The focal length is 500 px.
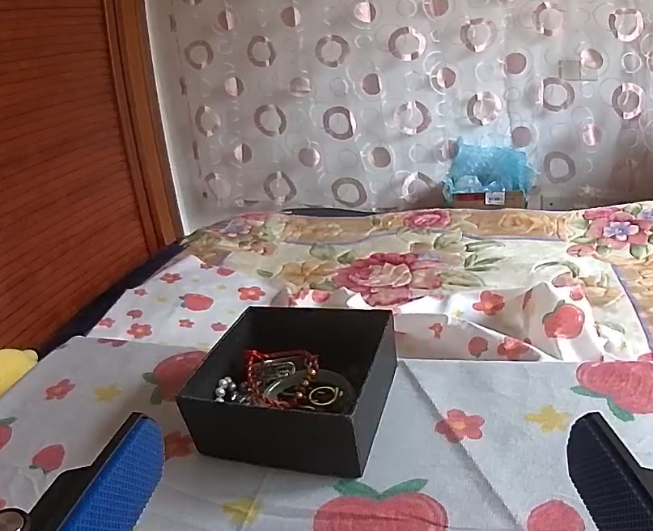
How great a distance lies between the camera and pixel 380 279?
1194mm

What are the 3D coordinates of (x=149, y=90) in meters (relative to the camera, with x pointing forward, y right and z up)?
(2.206, -0.867, 0.845)

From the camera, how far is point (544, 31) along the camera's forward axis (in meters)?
1.737

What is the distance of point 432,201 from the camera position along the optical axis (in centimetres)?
217.7

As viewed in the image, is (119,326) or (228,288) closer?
(119,326)

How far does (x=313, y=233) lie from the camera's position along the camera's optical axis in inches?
58.91

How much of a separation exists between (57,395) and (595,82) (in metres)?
2.092

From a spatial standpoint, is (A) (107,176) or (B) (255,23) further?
(B) (255,23)

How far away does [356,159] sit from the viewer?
7.170 ft

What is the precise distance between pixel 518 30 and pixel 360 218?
3.562 feet

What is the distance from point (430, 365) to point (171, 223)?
222.6 cm

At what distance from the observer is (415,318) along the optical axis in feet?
2.919

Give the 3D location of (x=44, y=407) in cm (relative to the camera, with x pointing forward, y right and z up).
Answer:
(41.7, -27.7, -13.5)

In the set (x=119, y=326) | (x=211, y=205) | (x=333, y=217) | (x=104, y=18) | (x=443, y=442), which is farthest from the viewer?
(x=211, y=205)

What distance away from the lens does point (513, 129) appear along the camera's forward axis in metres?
1.969

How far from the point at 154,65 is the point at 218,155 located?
56.8 cm

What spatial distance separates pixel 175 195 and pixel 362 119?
1.044 meters

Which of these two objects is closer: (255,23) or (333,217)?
(333,217)

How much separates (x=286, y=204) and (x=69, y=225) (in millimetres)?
1328

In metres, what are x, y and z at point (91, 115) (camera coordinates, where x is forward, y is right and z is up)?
(1.187, -0.631, 0.400)

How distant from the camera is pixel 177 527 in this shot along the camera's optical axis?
11.02 inches

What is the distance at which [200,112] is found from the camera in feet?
7.458

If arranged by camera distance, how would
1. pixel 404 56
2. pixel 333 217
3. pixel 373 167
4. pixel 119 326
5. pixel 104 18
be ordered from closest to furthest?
pixel 119 326, pixel 104 18, pixel 333 217, pixel 404 56, pixel 373 167
